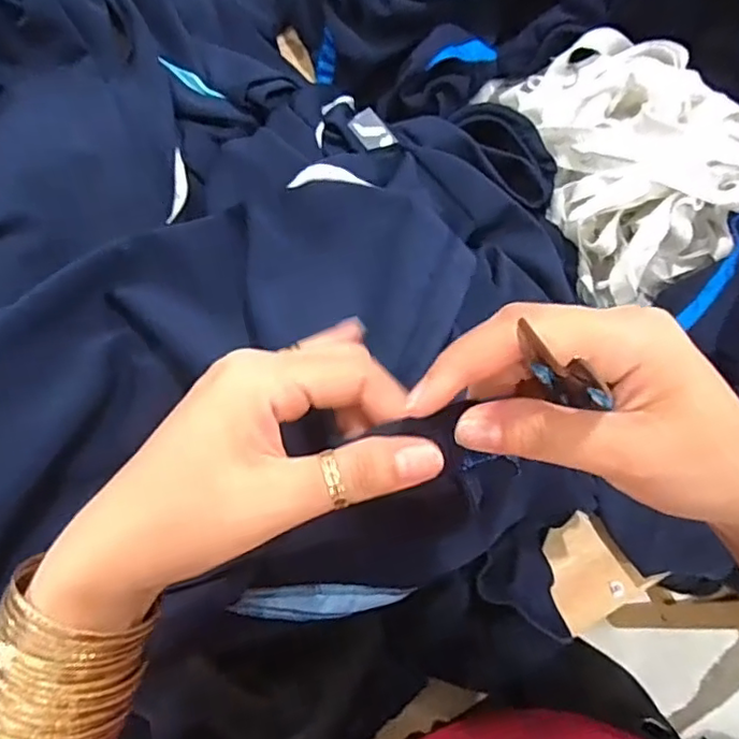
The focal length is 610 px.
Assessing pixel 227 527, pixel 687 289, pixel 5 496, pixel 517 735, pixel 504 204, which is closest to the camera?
pixel 227 527

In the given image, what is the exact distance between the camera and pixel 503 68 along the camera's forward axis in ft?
1.733

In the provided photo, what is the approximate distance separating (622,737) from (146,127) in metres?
0.559

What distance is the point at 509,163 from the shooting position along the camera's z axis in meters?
0.486

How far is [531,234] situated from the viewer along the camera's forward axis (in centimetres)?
47.6

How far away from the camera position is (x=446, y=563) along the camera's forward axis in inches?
17.03

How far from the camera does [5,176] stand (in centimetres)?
43.1

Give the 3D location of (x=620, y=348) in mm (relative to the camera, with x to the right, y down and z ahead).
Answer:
(77, -7, 189)

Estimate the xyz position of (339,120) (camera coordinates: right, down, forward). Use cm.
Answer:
(-2.5, -21.1, 50.8)

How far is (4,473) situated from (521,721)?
1.169 ft

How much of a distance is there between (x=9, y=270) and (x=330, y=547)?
28.9 cm

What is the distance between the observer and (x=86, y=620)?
199 millimetres

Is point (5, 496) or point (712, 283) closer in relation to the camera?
point (5, 496)

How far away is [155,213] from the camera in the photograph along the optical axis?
47.0 centimetres

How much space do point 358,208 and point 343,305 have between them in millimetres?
94

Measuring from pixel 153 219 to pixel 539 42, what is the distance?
1.153 ft

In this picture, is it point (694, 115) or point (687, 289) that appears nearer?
point (694, 115)

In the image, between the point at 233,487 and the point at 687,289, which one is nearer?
the point at 233,487

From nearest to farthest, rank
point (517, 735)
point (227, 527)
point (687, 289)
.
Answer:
point (227, 527), point (517, 735), point (687, 289)

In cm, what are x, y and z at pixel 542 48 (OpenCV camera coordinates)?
(14.6, -27.1, 50.6)

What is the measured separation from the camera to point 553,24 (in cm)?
49.3

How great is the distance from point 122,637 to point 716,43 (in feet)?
1.954

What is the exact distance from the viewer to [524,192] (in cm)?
47.9
